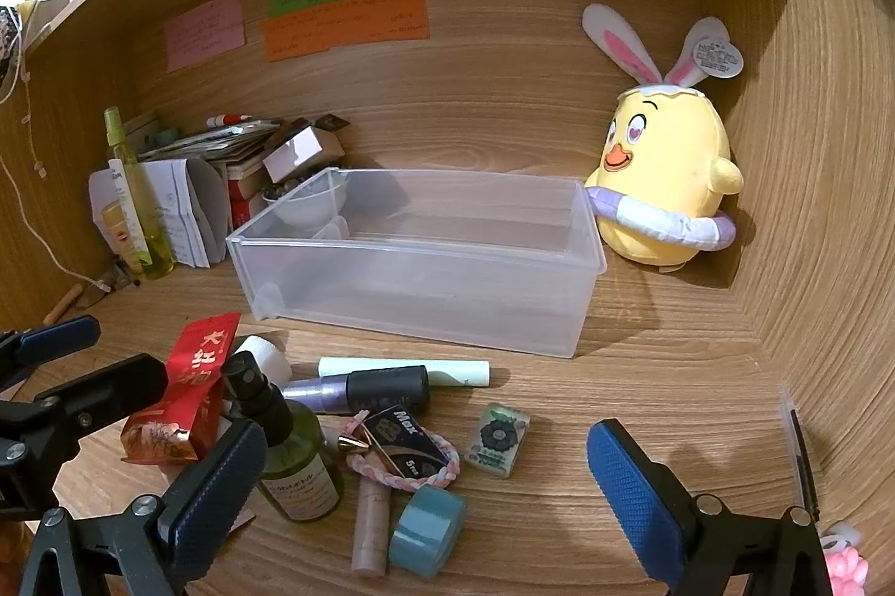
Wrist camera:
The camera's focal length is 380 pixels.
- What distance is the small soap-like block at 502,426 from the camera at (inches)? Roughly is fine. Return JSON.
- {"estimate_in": 8}
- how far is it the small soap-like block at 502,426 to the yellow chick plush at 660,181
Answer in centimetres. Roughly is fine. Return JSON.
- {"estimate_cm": 23}
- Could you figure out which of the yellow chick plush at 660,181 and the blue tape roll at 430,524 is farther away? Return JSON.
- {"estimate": "yellow chick plush"}
